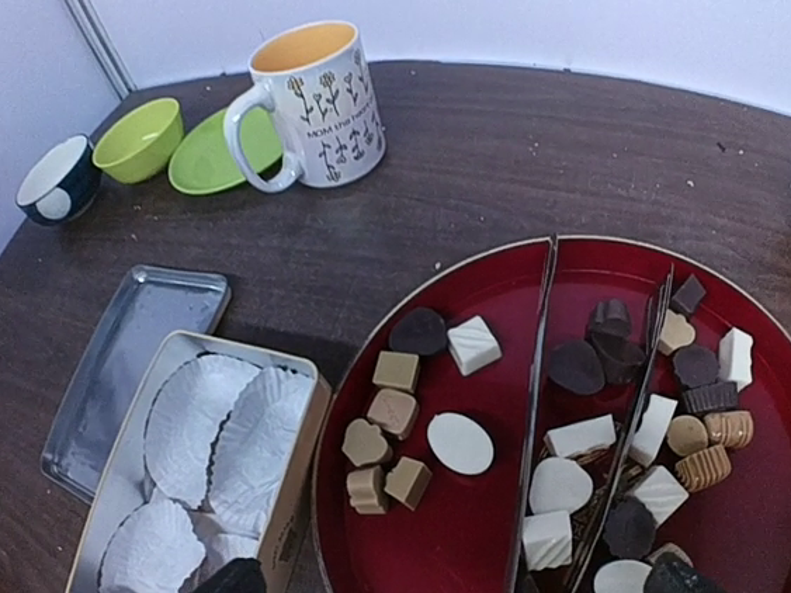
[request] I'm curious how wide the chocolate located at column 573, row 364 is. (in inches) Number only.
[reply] 1.2
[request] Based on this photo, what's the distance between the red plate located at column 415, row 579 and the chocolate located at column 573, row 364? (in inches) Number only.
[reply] 5.7
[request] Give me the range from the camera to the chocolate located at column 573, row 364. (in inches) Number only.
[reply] 10.2
